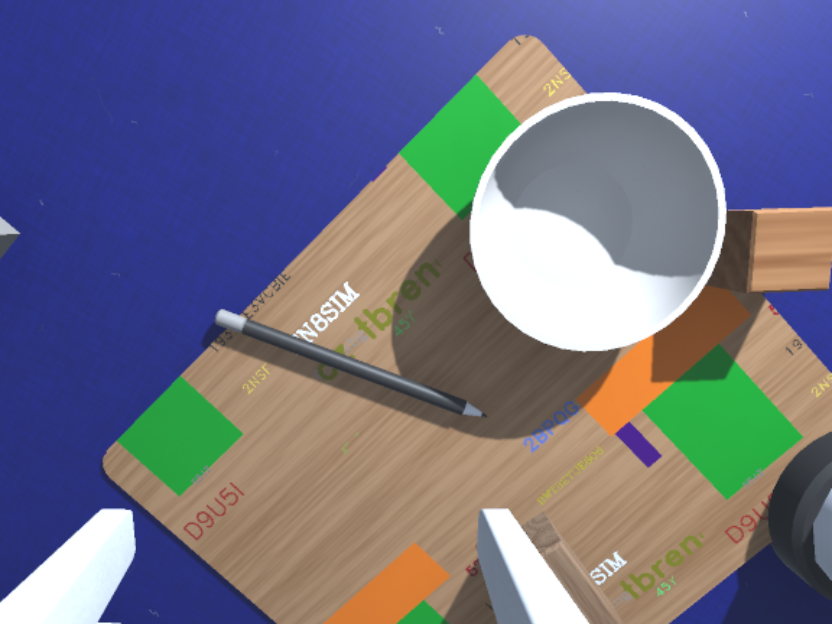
How far should you strafe to line up with the cube located at (x=774, y=250)?
Answer: 17.9 cm to the right
How far should you strafe to line up with the pen?
Answer: 0.4 cm to the right
How far should you strafe to line up with the bowl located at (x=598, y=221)?
Answer: 11.9 cm to the right
How far should you strafe to line up with the spot at pixel (x=507, y=22)?
Answer: 7.6 cm to the right
How far should you strafe to line up with the spot at pixel (x=650, y=384)?
Answer: 15.1 cm to the right
How far should you strafe to line up with the spot at pixel (x=78, y=104)?
Answer: 11.4 cm to the left
How far does the camera sit from the cube located at (x=774, y=250)?
Answer: 23.6 cm
on the wrist cam picture how far up or down is the bowl from where the fingers aim
Answer: 5.3 cm up
